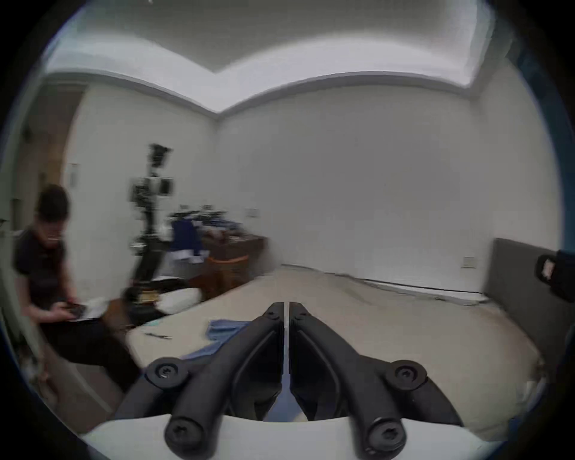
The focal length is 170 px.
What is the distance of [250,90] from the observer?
1.592 metres

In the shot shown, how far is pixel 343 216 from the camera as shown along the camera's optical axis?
56.21 inches

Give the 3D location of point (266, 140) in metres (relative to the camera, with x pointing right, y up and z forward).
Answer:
(-0.238, 1.015, 1.744)

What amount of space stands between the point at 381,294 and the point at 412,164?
106.9cm

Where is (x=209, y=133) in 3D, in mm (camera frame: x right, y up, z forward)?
(-1109, 1384, 1995)

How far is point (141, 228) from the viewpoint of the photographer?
1082 mm

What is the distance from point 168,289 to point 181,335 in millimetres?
1021

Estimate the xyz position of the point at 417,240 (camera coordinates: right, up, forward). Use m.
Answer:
(1.055, -0.078, 1.124)

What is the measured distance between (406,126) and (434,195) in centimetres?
64.6

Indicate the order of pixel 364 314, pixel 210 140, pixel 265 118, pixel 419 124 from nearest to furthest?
pixel 364 314, pixel 419 124, pixel 265 118, pixel 210 140

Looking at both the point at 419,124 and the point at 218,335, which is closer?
the point at 218,335

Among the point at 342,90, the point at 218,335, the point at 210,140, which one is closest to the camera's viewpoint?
the point at 218,335

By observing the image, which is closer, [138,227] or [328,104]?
[138,227]

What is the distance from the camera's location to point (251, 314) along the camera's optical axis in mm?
814

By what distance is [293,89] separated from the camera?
1.453 metres

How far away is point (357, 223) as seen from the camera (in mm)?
1372

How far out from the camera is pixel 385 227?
1256 millimetres

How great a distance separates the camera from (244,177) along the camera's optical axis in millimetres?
1928

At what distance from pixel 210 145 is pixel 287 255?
1.846 metres

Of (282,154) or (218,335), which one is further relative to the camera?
(282,154)

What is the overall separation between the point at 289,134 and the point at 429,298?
77.06 inches

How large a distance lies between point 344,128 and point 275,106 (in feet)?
2.964

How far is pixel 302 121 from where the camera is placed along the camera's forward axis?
152.3 centimetres
